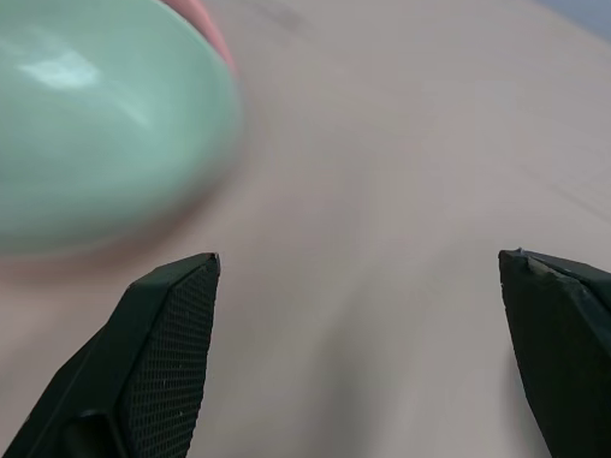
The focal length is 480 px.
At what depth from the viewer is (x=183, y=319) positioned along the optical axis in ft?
0.259

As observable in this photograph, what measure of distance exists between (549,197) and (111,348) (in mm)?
323

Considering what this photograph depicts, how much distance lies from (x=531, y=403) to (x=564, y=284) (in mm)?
24

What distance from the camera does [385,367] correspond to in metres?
0.201

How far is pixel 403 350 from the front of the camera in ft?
0.683

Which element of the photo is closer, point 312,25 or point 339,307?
point 339,307

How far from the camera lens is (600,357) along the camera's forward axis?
6.4cm

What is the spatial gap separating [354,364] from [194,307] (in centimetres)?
12.6

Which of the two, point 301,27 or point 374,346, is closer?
point 374,346

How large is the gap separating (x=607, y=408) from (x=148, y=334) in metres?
0.063

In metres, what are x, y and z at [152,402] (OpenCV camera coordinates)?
(-0.021, 0.024, 0.067)

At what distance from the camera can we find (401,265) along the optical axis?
0.236 metres

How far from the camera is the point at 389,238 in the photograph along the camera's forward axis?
0.245m

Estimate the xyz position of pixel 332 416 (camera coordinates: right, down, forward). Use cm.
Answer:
(1.0, 7.0, 18.0)

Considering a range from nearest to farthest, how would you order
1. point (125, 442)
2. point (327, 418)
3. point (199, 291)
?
point (125, 442) → point (199, 291) → point (327, 418)

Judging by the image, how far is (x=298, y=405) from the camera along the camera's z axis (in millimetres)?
176

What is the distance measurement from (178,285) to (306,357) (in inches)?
4.77

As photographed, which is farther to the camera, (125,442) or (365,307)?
(365,307)

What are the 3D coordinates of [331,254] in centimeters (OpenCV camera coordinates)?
(1.2, 1.2, 22.7)

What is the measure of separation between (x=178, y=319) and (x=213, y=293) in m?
0.022

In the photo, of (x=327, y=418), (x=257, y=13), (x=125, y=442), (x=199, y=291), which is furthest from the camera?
(x=257, y=13)

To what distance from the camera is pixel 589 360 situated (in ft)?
0.218

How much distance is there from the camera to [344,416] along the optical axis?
0.182m
